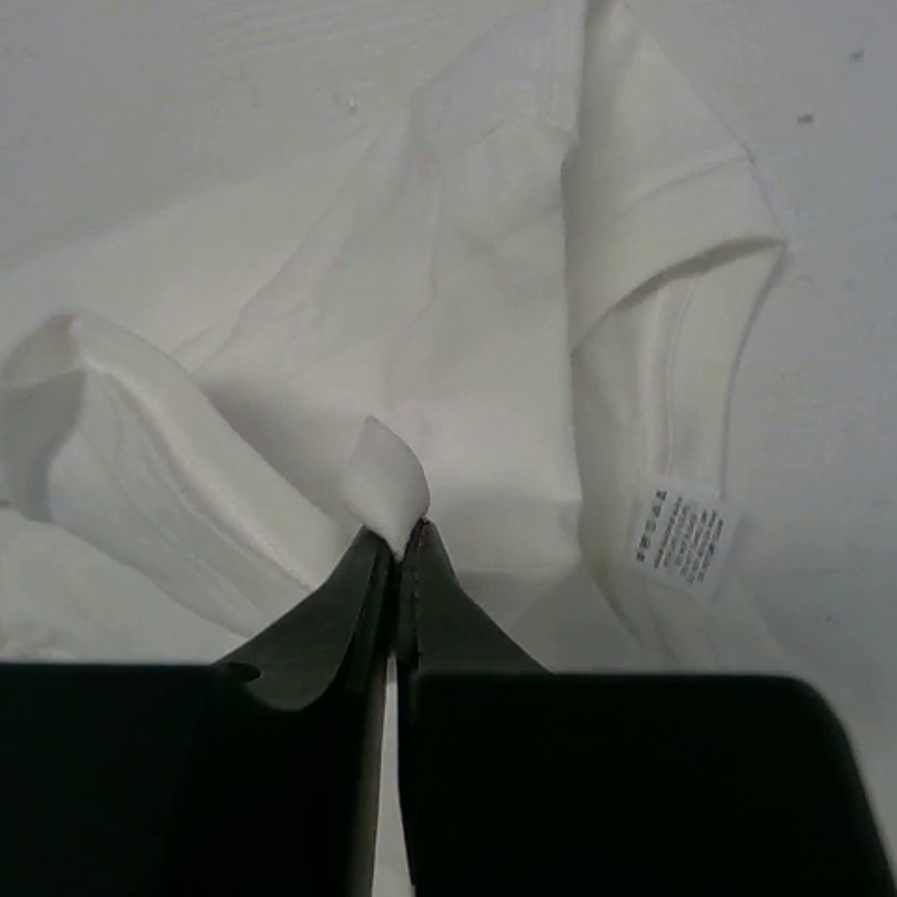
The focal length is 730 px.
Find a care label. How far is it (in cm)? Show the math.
Position in the image: (684, 527)
Endpoints: (666, 584), (699, 486)
Apparent size = √((699 - 666)² + (584 - 486)²) = 103 px
Physical size ≈ 3.2 cm
Distance from the camera = focal length × physical size / apparent size = 730 × 3.2 / 103 = 22.7 cm
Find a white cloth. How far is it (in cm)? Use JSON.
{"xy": [527, 270], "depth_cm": 21.3}
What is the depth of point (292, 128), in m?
0.24
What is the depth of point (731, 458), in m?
0.22
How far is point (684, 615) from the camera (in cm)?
22.4
